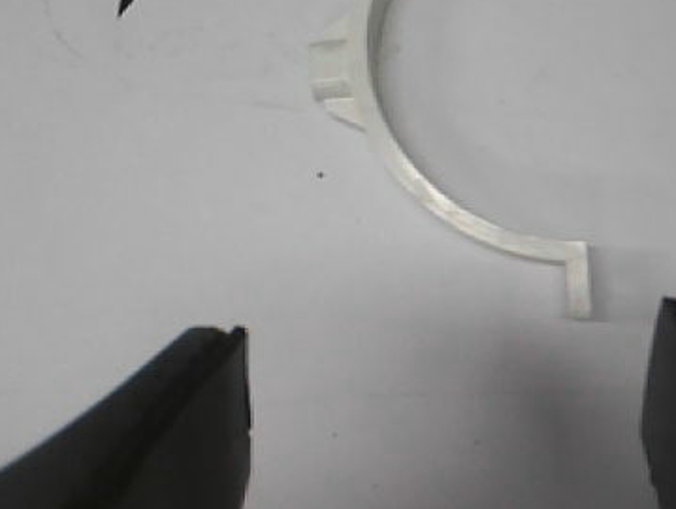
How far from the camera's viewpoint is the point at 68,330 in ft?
0.941

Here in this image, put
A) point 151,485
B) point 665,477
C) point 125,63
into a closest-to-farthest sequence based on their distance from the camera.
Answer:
point 151,485 → point 665,477 → point 125,63

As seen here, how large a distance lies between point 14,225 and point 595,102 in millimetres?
178

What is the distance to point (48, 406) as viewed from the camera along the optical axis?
0.286 m

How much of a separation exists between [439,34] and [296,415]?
4.72 inches

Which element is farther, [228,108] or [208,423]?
[228,108]

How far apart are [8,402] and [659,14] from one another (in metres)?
0.223

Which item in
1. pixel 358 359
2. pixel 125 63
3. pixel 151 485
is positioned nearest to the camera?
pixel 151 485

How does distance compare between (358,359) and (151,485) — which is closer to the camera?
(151,485)

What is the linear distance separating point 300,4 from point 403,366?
0.115m

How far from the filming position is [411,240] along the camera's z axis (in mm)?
271

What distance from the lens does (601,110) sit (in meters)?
0.265

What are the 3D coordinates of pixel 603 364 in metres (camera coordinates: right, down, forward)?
(0.075, 0.031, 0.258)

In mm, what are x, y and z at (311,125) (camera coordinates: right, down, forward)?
(-8, -39, 280)

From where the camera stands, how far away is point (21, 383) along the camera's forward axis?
0.945 feet

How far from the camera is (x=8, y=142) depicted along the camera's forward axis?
0.972 ft

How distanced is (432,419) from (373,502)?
28 mm

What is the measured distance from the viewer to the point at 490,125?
0.887 ft

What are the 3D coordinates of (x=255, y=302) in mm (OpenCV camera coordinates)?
(-24, 14, 278)

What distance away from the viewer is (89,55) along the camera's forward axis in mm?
294

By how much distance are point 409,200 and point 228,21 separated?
0.080 meters

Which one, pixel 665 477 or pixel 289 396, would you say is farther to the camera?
pixel 289 396

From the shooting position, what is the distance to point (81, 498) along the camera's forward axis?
3.20 inches
